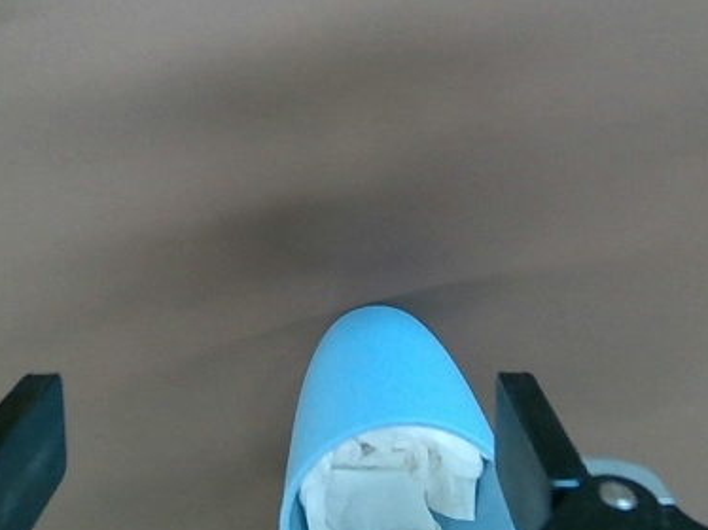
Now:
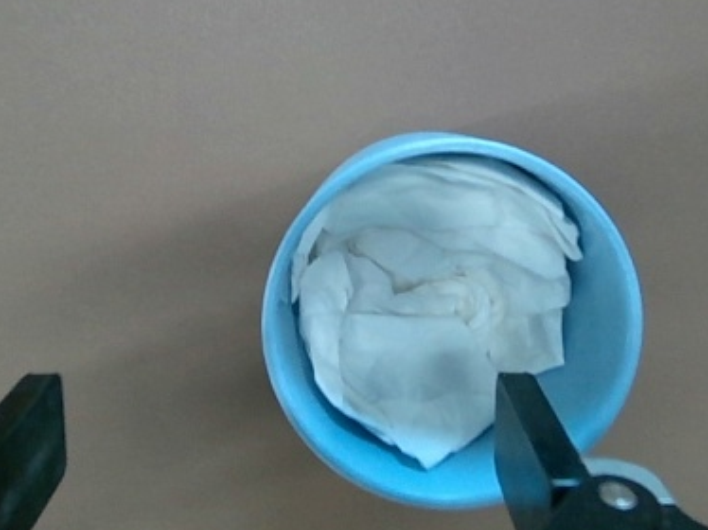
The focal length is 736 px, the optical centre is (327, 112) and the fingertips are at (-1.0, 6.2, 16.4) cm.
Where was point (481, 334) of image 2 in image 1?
[420, 480]
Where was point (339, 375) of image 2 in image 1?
[325, 525]
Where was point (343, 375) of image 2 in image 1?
[326, 521]
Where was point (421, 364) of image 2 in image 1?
[378, 504]
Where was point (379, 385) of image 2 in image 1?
[350, 524]
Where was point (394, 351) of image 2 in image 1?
[360, 493]
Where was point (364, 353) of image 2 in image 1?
[340, 495]
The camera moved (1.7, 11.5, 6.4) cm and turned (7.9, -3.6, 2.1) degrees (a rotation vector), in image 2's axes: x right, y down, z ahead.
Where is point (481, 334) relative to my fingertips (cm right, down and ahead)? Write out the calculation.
Match in image 1: (420, 480)
Lens distortion: small
With the camera's turn undone = (420, 480) rotated by (-7.9, 3.6, -2.1) degrees = (494, 617)
Shift in y = 617 - 334 = 283 px
Pixels from centre = 617 - 112 = 505 px
Depth = (focal length * move down - pixels from centre * move ahead) / shift = (736 * 11.5 - 505 * 6.4) / 283 = (8464 - 3232) / 283 = 5232 / 283 = 18.5 cm
Right of the camera = (x - centre x) * depth / focal length = (481 - 327) * 18.5 / 736 = 3.9 cm
Down from the camera = (y - centre y) * depth / focal length = (334 - 112) * 18.5 / 736 = 5.6 cm
Offset = (right, down, depth) - fingertips = (3.9, 5.6, 18.5) - (-1.0, 6.2, 16.4) = (4.9, -0.6, 2.1) cm
Between the fingers? no
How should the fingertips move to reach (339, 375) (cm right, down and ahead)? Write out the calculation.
Match in image 1: (325, 525)
Lens distortion: small
With the camera's turn undone = (325, 525) rotated by (-7.9, 3.6, -2.1) degrees = (392, 671)
Shift in y = 671 - 375 = 296 px
Pixels from centre = 671 - 112 = 559 px
Depth = (focal length * move down - pixels from centre * move ahead) / shift = (736 * 11.5 - 559 * 6.4) / 296 = (8464 - 3577.6) / 296 = 4886.4 / 296 = 16.5 cm
Right of the camera = (x - centre x) * depth / focal length = (339 - 327) * 16.5 / 736 = 0.3 cm
Down from the camera = (y - centre y) * depth / focal length = (375 - 112) * 16.5 / 736 = 5.9 cm
Offset = (right, down, depth) - fingertips = (0.3, 5.9, 16.5) - (-1.0, 6.2, 16.4) = (1.3, -0.3, 0.1) cm
Between the fingers? yes
